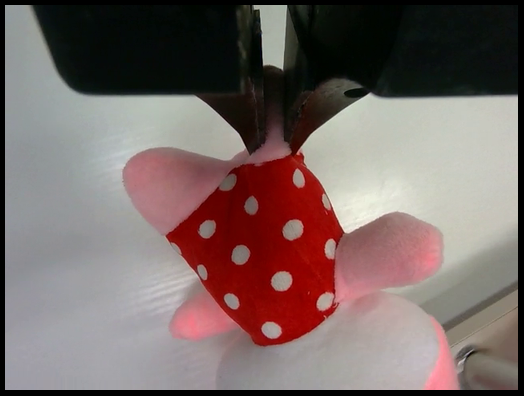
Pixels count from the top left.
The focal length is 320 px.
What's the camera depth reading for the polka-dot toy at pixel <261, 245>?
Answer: 11.7 cm
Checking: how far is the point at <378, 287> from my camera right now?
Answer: 11.8 cm
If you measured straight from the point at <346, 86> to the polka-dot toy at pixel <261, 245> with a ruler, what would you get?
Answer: 6.7 cm
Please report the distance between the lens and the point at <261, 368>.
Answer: 12.3 cm
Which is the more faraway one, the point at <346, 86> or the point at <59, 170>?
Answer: the point at <59, 170>
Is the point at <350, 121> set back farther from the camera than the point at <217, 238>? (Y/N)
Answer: Y
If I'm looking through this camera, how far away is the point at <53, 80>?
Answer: 23.3 cm
